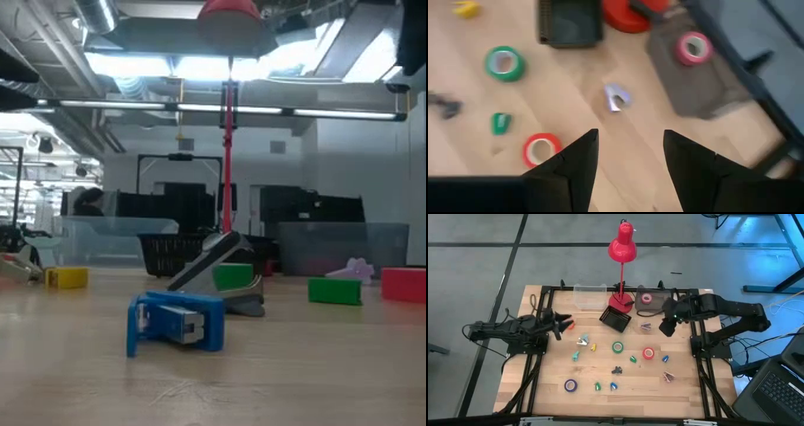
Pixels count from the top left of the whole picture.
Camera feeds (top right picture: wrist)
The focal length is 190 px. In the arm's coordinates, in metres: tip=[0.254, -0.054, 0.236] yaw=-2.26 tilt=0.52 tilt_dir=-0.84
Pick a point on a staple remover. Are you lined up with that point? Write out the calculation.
Staple remover: pixel (614, 95)
Spot straight below the gripper: (610, 136)
Gap right in the picture ≈ 0.009 m
Gap up in the picture ≈ 0.074 m
Picture right, in the arm's axes = (cos(yaw), sin(yaw)) = (cos(-2.26), sin(-2.26)) = (-0.636, -0.772)
Picture up, in the arm's axes = (-sin(yaw), cos(yaw)) = (0.772, -0.636)
Move = gap right × picture right + gap up × picture up = 0.009 × (-0.636, -0.772) + 0.074 × (0.772, -0.636) = (0.051, -0.054) m
New position = tip + move = (0.254, -0.054) + (0.051, -0.054) = (0.305, -0.108) m
Length of the move = √(0.051² + (-0.054)²) = 0.074 m
Lined up (within 0.02 m)? 0.074 ≥ 0.02, so no
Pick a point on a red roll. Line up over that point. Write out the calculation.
Red roll: pixel (541, 150)
Spot straight below the gripper: (610, 136)
Gap right in the picture ≈ -0.123 m
Gap up in the picture ≈ -0.026 m
Picture right, in the arm's axes = (cos(yaw), sin(yaw)) = (cos(-2.26), sin(-2.26)) = (-0.636, -0.772)
Picture up, in the arm's axes = (-sin(yaw), cos(yaw)) = (0.772, -0.636)
Move = gap right × picture right + gap up × picture up = -0.123 × (-0.636, -0.772) + (-0.026) × (0.772, -0.636) = (0.058, 0.111) m
New position = tip + move = (0.254, -0.054) + (0.058, 0.111) = (0.312, 0.057) m
Length of the move = √(0.058² + 0.111²) = 0.125 m
Lined up before the move (within 0.02 m)? 0.125 ≥ 0.02, so no
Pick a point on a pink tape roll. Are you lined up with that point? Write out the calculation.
Pink tape roll: pixel (693, 48)
Spot straight below the gripper: (610, 136)
Gap right in the picture ≈ 0.167 m
Gap up in the picture ≈ 0.174 m
Picture right, in the arm's axes = (cos(yaw), sin(yaw)) = (cos(-2.26), sin(-2.26)) = (-0.636, -0.772)
Picture up, in the arm's axes = (-sin(yaw), cos(yaw)) = (0.772, -0.636)
Move = gap right × picture right + gap up × picture up = 0.167 × (-0.636, -0.772) + 0.174 × (0.772, -0.636) = (0.028, -0.240) m
New position = tip + move = (0.254, -0.054) + (0.028, -0.240) = (0.282, -0.294) m
Length of the move = √(0.028² + (-0.240)²) = 0.242 m
Lined up (within 0.02 m)? 0.242 ≥ 0.02, so no
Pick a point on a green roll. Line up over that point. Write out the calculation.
Green roll: pixel (504, 63)
Spot straight below the gripper: (610, 136)
Gap right in the picture ≈ -0.197 m
Gap up in the picture ≈ 0.132 m
Picture right, in the arm's axes = (cos(yaw), sin(yaw)) = (cos(-2.26), sin(-2.26)) = (-0.636, -0.772)
Picture up, in the arm's axes = (-sin(yaw), cos(yaw)) = (0.772, -0.636)
Move = gap right × picture right + gap up × picture up = -0.197 × (-0.636, -0.772) + 0.132 × (0.772, -0.636) = (0.227, 0.068) m
New position = tip + move = (0.254, -0.054) + (0.227, 0.068) = (0.481, 0.014) m
Length of the move = √(0.227² + 0.068²) = 0.237 m
Lined up before the move (within 0.02 m)? 0.237 ≥ 0.02, so no
